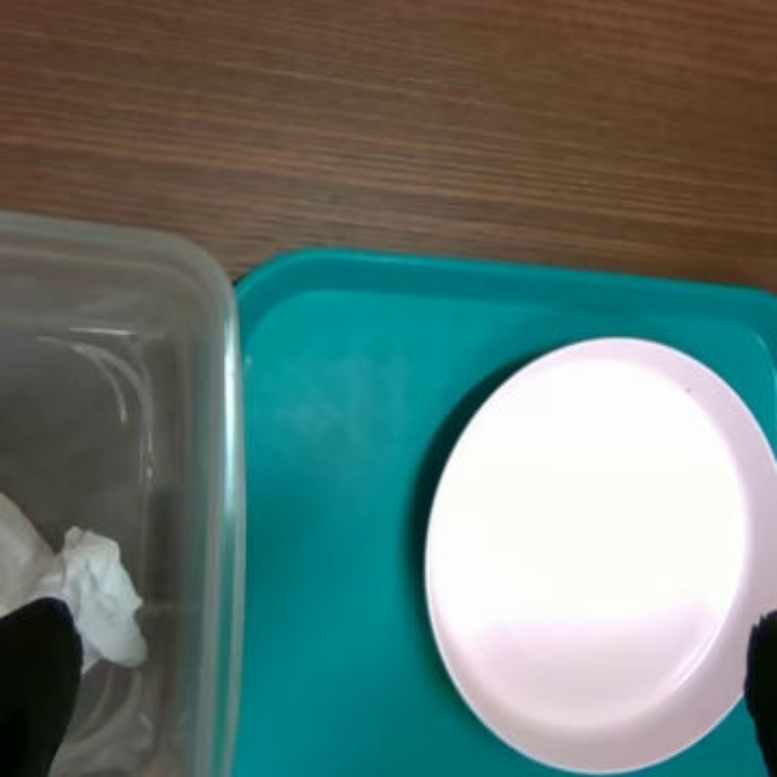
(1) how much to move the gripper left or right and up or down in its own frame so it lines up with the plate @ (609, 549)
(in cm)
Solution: right 9, down 14
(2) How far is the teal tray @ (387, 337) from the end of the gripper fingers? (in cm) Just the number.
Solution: 21
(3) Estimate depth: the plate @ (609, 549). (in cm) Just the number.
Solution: 32
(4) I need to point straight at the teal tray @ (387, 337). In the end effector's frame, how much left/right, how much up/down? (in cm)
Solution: left 1, down 4
